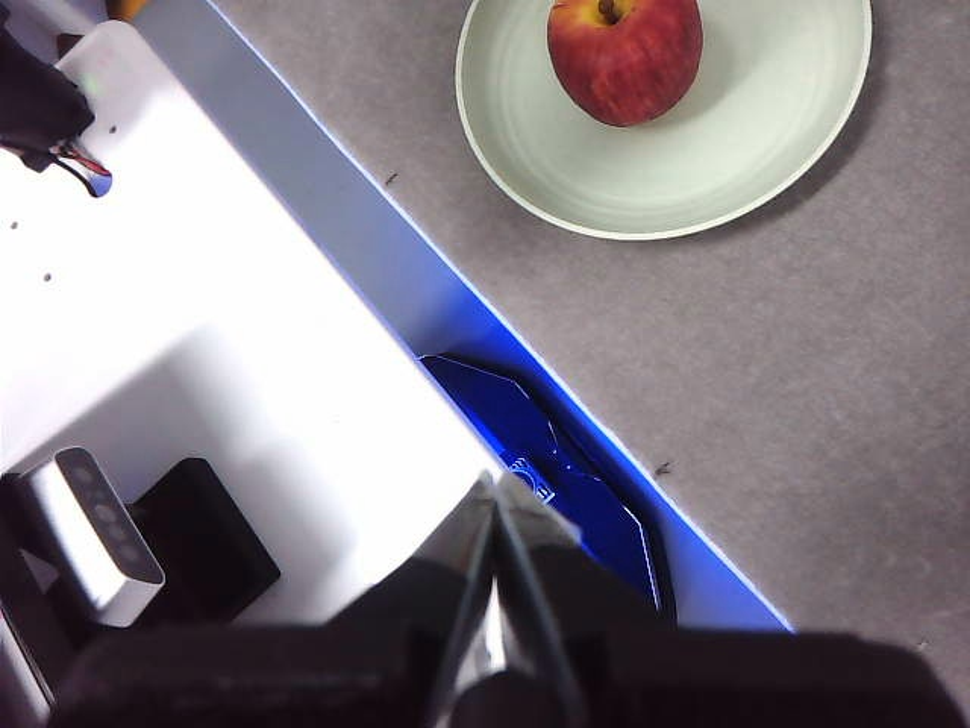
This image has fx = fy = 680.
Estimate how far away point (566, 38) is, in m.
0.31
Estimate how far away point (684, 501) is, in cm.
32.5
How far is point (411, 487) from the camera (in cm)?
35.5
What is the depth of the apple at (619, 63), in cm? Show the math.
True span ≈ 6.6 cm
Edge pixels: (552, 63), (697, 63)
Span in the image = 697 - 552 = 145 px
Distance from the camera = focal length × true span / span in the image = 680 × 6.6 / 145 = 31.0 cm
